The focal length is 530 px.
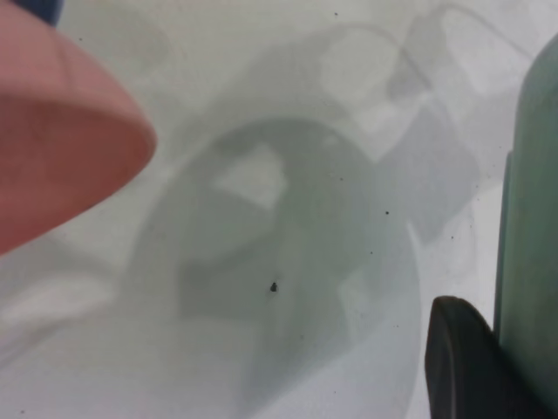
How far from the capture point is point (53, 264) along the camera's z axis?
21.5cm

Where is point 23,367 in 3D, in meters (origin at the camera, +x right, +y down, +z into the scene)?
(-0.100, 0.058, 0.206)

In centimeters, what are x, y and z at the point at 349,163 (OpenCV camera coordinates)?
(3.7, -3.0, 31.1)

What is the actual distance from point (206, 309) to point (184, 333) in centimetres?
1.5

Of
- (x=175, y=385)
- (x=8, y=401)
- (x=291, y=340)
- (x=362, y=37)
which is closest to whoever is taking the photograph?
(x=8, y=401)

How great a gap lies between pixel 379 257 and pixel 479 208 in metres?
0.10

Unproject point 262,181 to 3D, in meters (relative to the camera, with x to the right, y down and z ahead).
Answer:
(-0.011, -0.018, 0.276)

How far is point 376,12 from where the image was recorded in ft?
1.10

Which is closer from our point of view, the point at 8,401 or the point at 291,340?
the point at 8,401

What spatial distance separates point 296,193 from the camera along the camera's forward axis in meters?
0.29

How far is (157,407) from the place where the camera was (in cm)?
23.4

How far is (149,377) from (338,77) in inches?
7.62

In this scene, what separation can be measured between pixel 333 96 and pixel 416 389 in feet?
0.60

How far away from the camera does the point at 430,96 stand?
1.169 ft

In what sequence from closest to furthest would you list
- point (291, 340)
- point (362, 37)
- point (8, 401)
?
point (8, 401)
point (291, 340)
point (362, 37)

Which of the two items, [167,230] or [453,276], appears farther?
[453,276]

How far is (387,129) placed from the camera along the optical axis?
33.1 cm

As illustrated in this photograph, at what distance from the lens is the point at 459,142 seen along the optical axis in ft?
1.21

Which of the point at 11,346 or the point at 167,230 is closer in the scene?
the point at 11,346

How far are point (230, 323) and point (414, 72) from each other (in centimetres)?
20.5

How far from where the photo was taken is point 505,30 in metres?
0.41

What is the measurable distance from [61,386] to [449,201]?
256 mm

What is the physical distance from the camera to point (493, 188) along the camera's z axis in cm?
38.5
